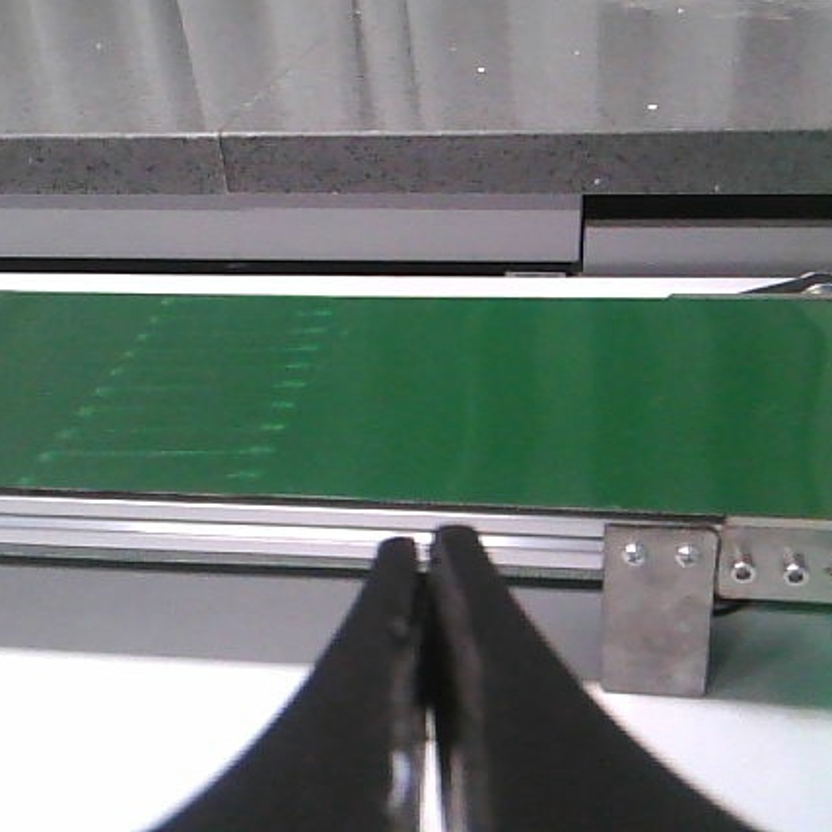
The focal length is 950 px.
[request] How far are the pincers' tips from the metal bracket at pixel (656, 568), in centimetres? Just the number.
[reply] 18.1
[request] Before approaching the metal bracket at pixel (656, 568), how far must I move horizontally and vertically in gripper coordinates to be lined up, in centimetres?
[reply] 6.7 to the right, 9.0 down
